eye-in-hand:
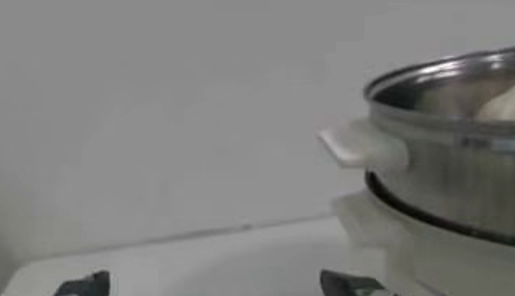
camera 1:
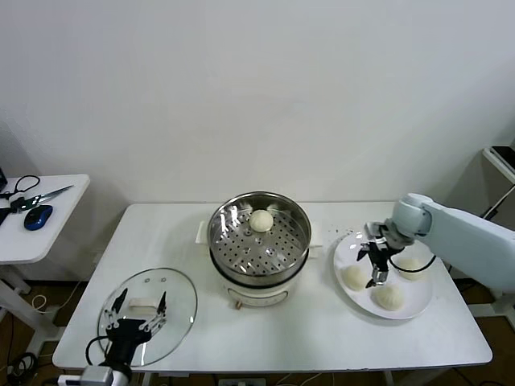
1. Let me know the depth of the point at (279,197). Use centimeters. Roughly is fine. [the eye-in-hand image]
about 73cm
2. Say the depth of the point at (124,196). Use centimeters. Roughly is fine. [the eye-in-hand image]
about 69cm
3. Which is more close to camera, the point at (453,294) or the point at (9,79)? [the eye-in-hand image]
the point at (453,294)
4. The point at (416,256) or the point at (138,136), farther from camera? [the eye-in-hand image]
the point at (138,136)
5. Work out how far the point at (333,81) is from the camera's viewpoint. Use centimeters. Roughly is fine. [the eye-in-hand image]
about 70cm
